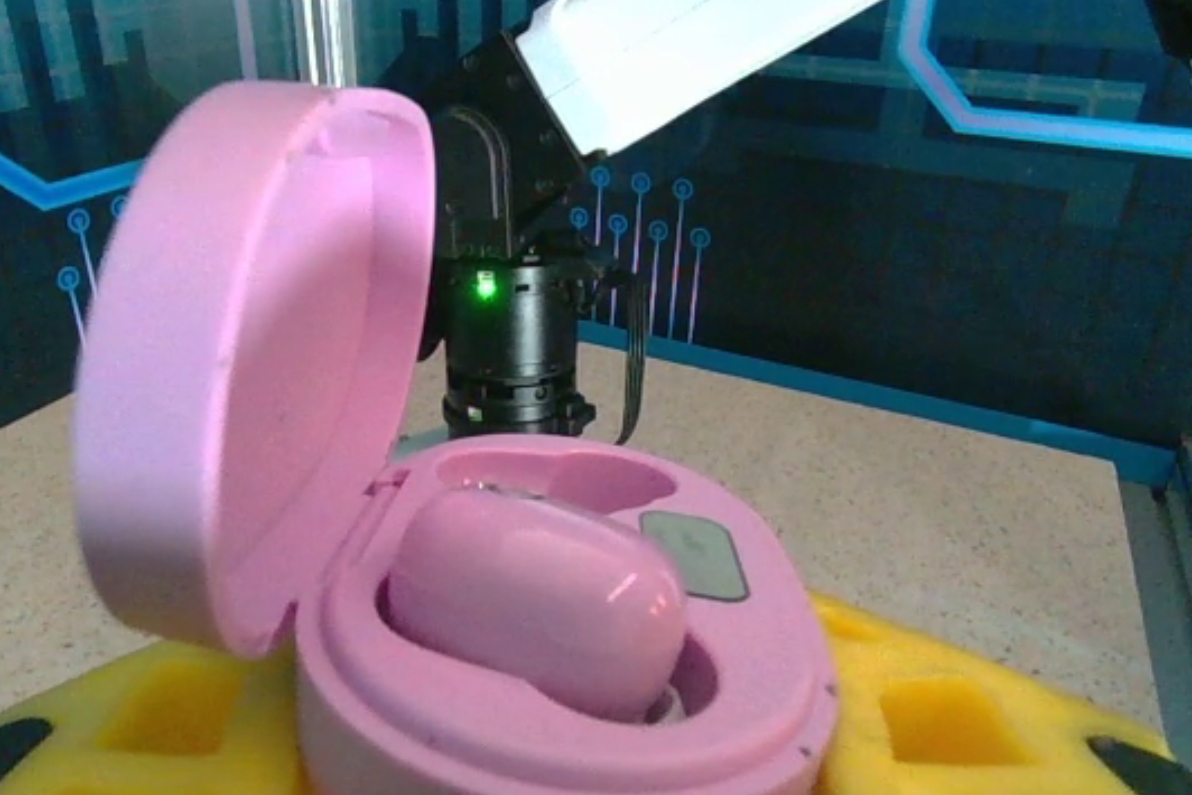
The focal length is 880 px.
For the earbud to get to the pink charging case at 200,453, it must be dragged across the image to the left.
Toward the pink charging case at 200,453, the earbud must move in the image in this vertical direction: up.
